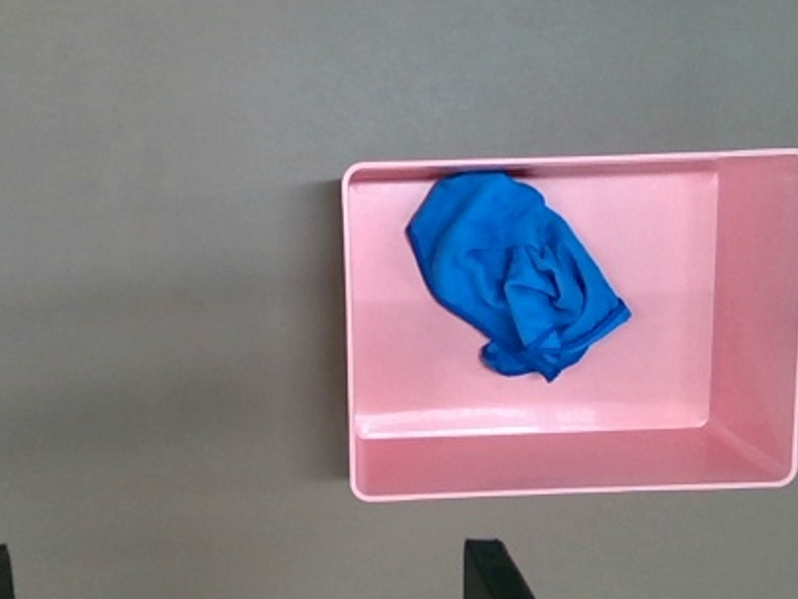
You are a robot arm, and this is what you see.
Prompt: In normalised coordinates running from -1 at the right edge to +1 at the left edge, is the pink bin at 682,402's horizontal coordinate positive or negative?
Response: negative

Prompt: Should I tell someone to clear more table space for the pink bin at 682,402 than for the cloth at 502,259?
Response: yes

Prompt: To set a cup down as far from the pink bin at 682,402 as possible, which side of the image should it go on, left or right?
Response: left

